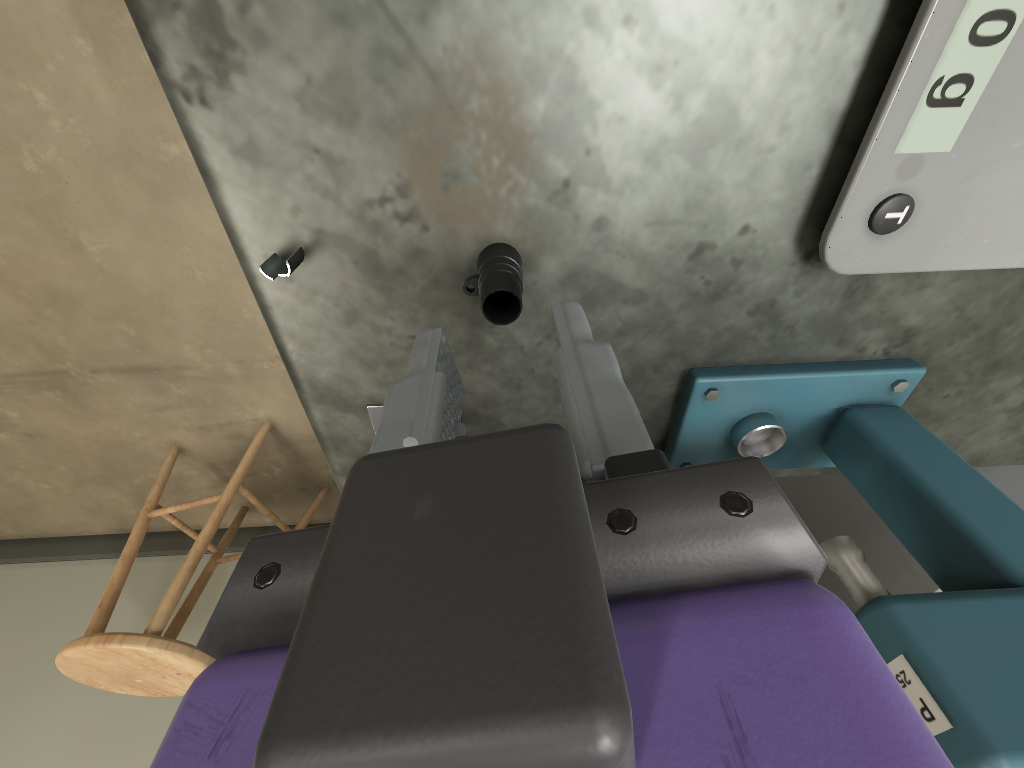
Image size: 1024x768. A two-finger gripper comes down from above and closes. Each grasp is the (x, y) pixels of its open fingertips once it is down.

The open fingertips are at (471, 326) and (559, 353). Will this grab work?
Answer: No

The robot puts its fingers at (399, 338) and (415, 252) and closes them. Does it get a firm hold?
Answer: No

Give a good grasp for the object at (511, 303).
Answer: [[469, 236], [531, 308]]

